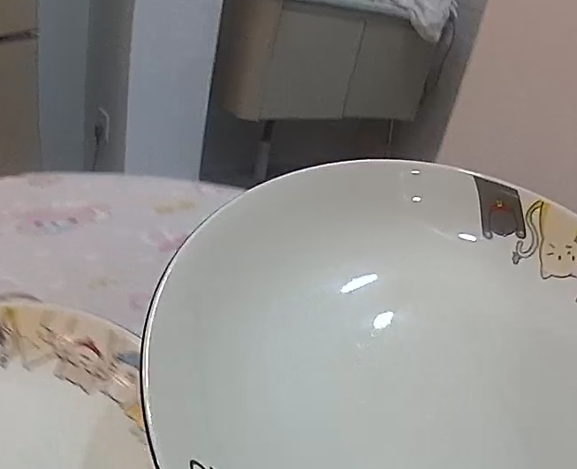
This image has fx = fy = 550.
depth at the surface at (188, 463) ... 104 millimetres.
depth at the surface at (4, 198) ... 424 millimetres.
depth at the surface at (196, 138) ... 1565 millimetres.
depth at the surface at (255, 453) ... 127 millimetres.
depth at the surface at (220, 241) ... 158 millimetres.
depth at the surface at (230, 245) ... 160 millimetres.
